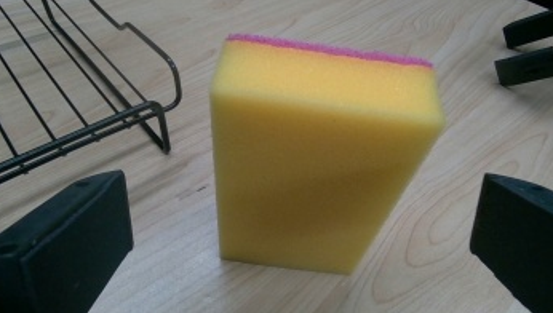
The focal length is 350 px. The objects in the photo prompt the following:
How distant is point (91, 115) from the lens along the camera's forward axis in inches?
9.18

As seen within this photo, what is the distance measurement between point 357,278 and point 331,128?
0.107 meters

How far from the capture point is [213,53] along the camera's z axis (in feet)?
0.967

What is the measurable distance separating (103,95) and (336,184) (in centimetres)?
19.7

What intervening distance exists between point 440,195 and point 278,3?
0.833 ft

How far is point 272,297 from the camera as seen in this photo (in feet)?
0.550

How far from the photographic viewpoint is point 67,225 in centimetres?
6.3

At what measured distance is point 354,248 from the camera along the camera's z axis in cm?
15.7

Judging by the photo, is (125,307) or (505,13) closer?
(125,307)

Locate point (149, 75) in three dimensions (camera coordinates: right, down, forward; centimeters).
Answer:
(-9.9, -6.3, 26.8)

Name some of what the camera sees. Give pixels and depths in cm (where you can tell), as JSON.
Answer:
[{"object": "wire rack", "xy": [29, 91]}, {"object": "sponge", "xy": [318, 150], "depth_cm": 11.2}]

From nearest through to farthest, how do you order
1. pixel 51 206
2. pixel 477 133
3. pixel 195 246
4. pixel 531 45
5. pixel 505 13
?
pixel 51 206 → pixel 195 246 → pixel 477 133 → pixel 531 45 → pixel 505 13

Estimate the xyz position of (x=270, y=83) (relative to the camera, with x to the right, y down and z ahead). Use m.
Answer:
(-0.002, -0.021, 0.101)

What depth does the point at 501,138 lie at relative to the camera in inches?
10.41

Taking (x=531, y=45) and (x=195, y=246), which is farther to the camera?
(x=531, y=45)

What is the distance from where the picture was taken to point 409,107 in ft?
0.333

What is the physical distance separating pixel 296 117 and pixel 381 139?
0.088 feet

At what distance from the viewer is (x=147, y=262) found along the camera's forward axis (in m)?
0.172
